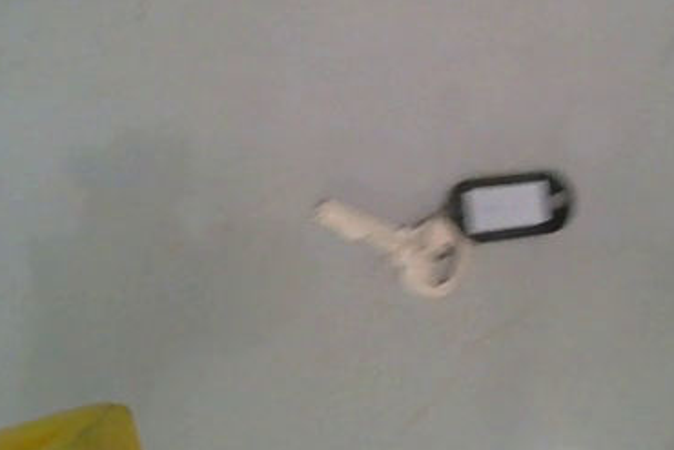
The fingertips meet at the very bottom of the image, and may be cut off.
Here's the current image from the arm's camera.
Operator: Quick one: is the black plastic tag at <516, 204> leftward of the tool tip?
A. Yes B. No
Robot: B.
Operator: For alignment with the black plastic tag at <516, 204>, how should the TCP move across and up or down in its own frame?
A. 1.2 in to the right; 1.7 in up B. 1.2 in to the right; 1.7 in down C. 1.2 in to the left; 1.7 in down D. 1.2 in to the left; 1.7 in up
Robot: B.
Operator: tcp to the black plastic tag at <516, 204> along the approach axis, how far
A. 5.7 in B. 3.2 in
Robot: A.
